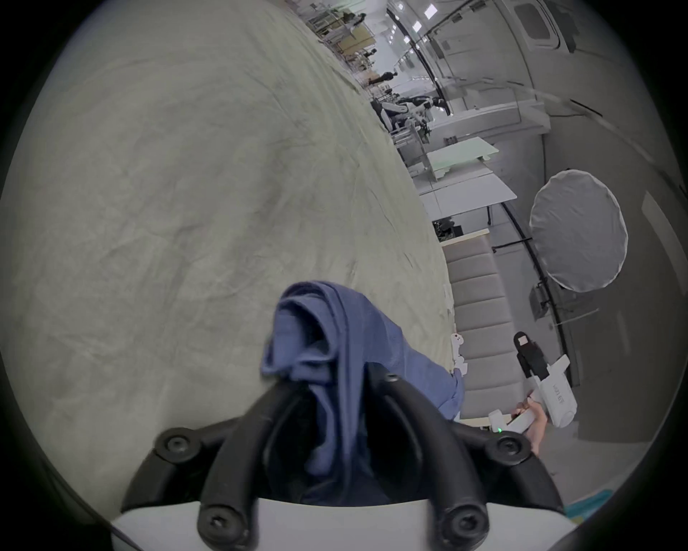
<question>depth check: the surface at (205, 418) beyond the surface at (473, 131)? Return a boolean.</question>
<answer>False</answer>
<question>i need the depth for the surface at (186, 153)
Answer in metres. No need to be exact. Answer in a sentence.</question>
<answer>The surface at (186, 153) sits about 0.07m away.</answer>
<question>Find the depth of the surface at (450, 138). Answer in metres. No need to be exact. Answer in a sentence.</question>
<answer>It's 4.16m away.</answer>
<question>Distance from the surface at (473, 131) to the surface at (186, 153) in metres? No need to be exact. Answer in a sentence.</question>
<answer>It comes to 6.47m.</answer>
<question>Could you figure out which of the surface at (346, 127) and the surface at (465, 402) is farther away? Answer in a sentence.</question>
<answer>I'd go with the surface at (465, 402).</answer>
